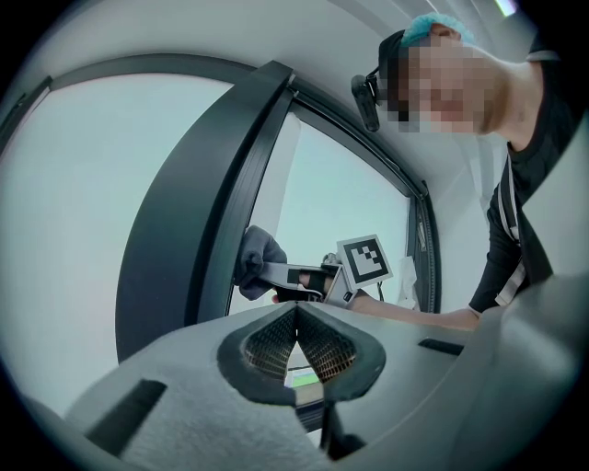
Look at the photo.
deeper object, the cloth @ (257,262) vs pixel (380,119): pixel (380,119)
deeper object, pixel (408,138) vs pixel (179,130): pixel (408,138)
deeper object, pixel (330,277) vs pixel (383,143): pixel (383,143)
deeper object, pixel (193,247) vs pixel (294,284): pixel (294,284)
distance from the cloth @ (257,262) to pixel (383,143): 60.6cm
